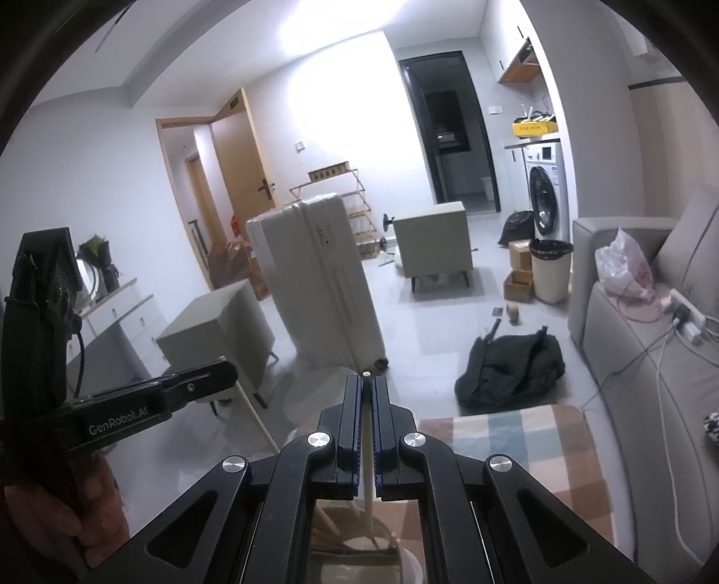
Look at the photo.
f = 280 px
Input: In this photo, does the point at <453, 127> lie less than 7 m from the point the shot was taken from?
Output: yes
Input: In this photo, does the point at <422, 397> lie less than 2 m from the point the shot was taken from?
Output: yes
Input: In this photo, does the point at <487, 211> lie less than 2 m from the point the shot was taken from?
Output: no
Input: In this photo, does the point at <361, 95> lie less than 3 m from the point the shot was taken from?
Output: yes
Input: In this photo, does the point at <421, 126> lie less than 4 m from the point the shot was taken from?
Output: yes
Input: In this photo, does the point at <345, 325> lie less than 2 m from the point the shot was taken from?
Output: yes
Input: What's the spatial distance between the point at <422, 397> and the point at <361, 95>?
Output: 2.6 m
